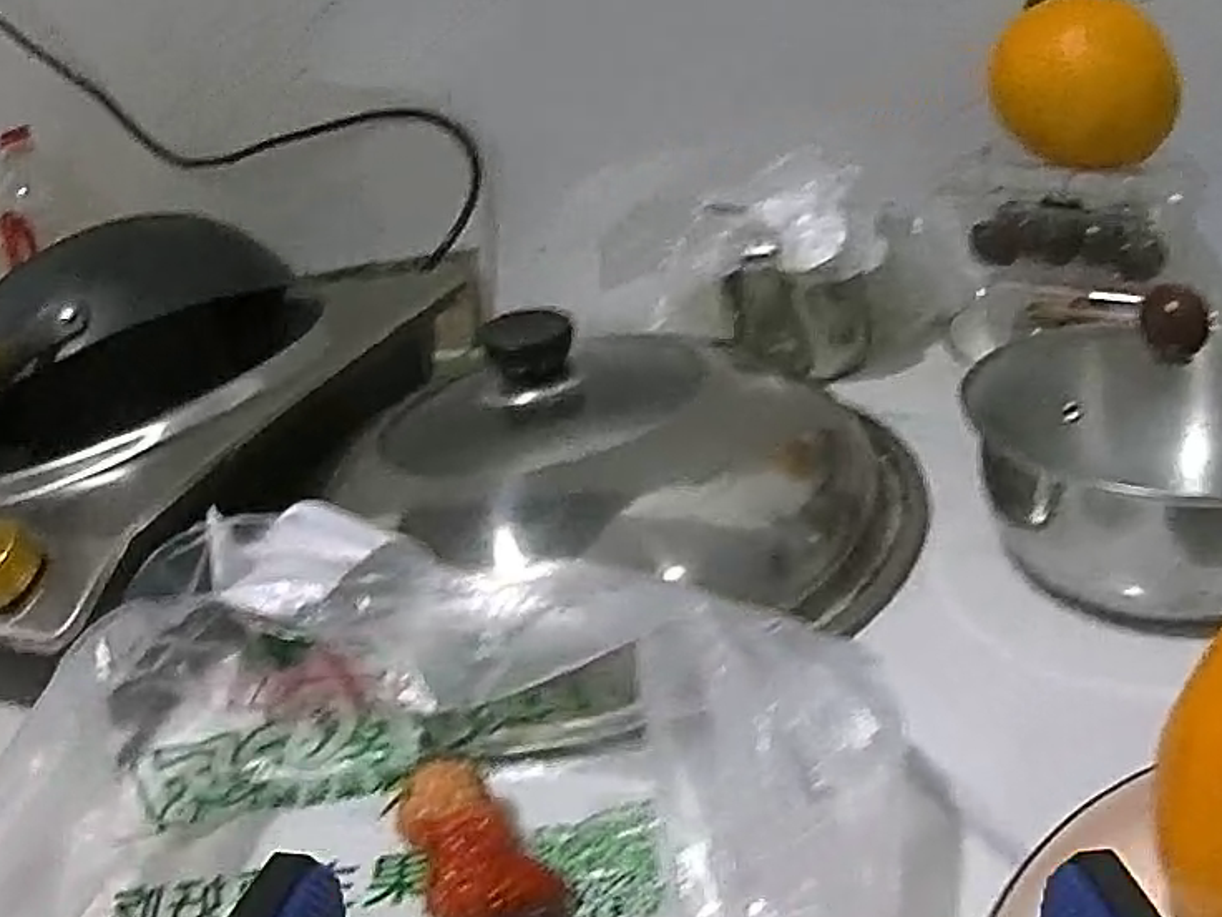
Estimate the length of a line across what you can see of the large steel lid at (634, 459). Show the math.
True size: about 24.8 cm
Endpoints: (386, 418), (923, 508)
Size in pixels = sqrt((923 - 386)^2 + (508 - 418)^2) = 544 px
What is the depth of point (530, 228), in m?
0.696
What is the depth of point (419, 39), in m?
0.637
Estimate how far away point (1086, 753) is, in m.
0.308
